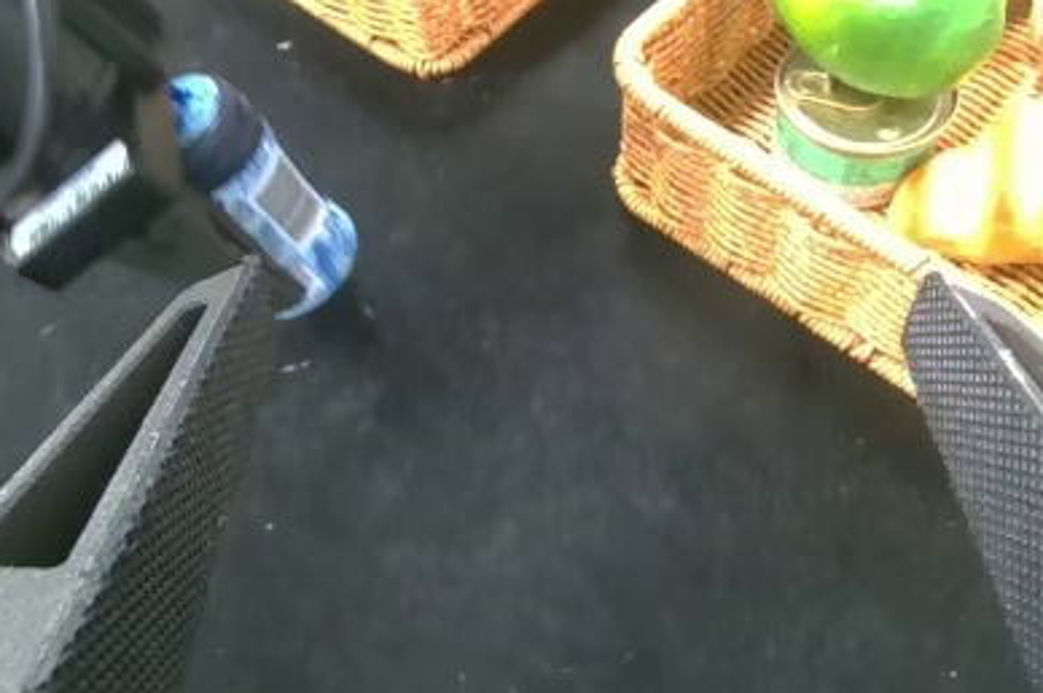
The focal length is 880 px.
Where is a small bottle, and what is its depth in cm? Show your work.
Position in the image: (240, 170)
Edges: (184, 76), (333, 293)
Size in pixels = √((333 − 184)² + (293 − 76)²) = 263 px
Actual size ≈ 8.5 cm
Distance from the camera = focal length × actual size / size in pixels = 880 × 8.5 / 263 = 28.4 cm
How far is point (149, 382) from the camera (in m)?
0.10
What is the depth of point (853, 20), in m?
0.29
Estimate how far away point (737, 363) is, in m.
0.33
